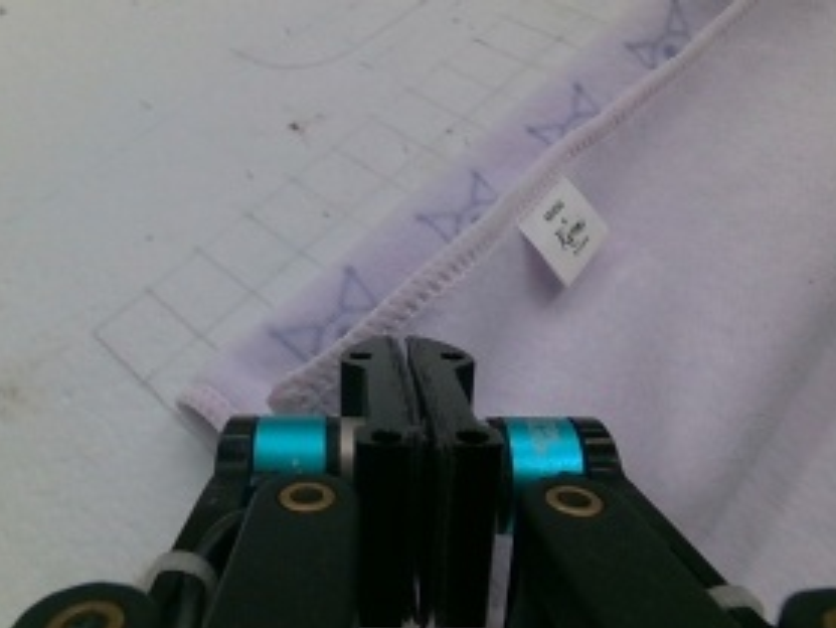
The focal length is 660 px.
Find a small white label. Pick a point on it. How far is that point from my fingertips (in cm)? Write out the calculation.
Where the fingertips would meet: at (397, 399), depth ~ 11.2 cm
Small white label: at (562, 230), depth ~ 18.2 cm
Forward = object depth - fingertip depth = 18.2 - 11.2 = 7.0 cm
Right of the fingertips ~ 5.3 cm
Down from the fingertips ~ -4.3 cm
Distance = sqrt(forward**2 + right**2 + down**2) = sqrt(7.0**2 + 5.3**2 + (-4.3)**2) = 9.8 cm
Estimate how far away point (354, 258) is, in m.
0.190
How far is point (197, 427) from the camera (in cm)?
16.4
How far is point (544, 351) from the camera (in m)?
0.167
